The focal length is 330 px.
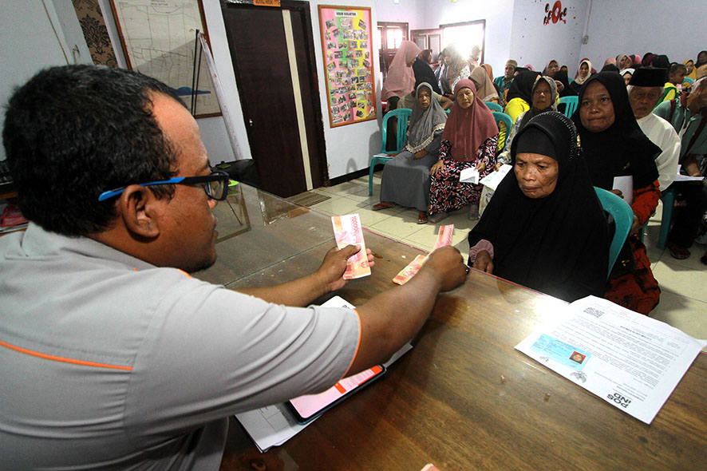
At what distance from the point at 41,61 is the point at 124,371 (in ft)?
10.5

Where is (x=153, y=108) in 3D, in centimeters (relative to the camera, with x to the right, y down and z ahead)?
(-32, -20, 54)

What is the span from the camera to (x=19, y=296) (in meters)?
0.45

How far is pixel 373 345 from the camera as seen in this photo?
1.96 feet

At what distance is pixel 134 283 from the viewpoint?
0.47 metres

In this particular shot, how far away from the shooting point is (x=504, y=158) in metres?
3.40

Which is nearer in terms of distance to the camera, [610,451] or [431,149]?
[610,451]

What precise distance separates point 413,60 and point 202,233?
572 centimetres

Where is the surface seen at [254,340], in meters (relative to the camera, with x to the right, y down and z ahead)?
(-0.14, 0.15, 0.47)

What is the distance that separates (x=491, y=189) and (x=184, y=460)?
2752 mm

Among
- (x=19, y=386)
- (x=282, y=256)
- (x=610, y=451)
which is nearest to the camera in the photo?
(x=19, y=386)

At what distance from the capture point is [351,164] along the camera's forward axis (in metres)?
5.11

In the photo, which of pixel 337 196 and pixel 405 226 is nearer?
pixel 405 226

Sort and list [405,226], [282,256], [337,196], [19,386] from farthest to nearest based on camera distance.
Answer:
[337,196] > [405,226] > [282,256] > [19,386]

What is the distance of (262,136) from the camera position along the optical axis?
4.11m

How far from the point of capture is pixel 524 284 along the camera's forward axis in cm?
145

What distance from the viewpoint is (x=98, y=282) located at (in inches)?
18.3

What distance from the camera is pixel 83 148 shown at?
1.58 ft

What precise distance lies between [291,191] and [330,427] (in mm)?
4149

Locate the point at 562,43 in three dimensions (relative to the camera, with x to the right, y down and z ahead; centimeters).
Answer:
(582, -533, 929)

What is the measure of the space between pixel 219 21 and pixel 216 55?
0.32 meters

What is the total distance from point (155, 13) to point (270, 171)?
1893mm

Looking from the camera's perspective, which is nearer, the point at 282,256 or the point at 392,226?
the point at 282,256
